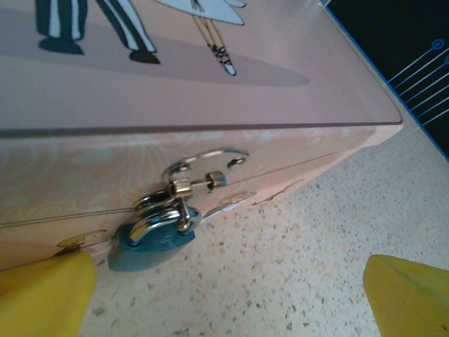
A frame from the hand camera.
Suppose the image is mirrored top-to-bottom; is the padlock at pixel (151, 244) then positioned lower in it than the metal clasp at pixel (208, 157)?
no
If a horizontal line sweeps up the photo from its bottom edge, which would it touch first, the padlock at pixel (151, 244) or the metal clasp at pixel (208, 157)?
the padlock
